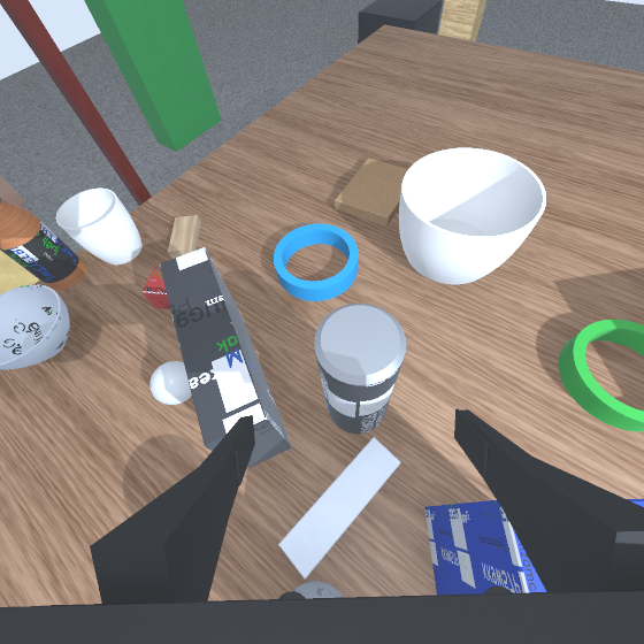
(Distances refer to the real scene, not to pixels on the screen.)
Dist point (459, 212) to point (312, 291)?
8.3 inches

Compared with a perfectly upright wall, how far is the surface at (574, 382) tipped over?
0°

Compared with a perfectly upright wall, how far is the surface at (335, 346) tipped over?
90°

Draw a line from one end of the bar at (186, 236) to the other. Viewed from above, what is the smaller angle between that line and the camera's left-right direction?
86°

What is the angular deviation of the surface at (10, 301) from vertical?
17°

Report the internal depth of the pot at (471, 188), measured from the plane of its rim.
3.2 inches

